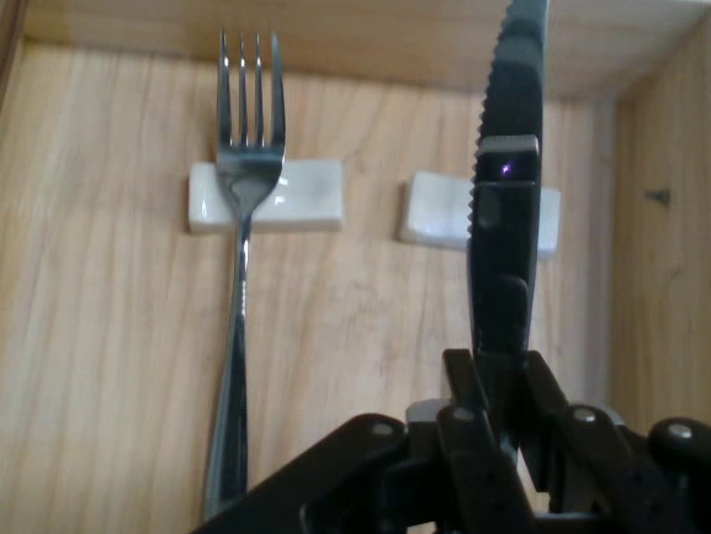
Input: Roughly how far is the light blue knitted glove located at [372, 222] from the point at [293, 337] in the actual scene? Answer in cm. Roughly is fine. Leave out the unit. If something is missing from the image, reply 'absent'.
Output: absent
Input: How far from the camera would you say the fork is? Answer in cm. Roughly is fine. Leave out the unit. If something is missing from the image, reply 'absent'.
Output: 35
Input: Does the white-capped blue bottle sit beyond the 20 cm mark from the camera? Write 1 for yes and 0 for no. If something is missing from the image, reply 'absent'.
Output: absent
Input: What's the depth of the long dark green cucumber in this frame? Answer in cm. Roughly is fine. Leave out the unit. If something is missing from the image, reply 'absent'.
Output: absent
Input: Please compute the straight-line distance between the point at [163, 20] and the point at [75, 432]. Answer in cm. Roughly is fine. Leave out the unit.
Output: 20
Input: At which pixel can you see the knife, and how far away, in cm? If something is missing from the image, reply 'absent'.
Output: [508, 221], 17 cm
